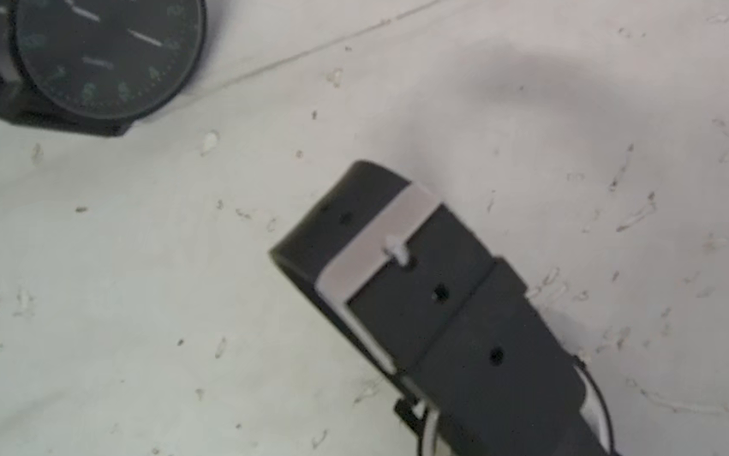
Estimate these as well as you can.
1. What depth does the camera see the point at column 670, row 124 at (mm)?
~123mm
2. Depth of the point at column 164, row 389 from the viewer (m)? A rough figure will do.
~0.15m
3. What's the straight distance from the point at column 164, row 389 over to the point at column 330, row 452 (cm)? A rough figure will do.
~4cm
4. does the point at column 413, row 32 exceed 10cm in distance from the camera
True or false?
true
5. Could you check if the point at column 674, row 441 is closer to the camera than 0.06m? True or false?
false
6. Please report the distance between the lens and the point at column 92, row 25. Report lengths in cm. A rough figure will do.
~13cm
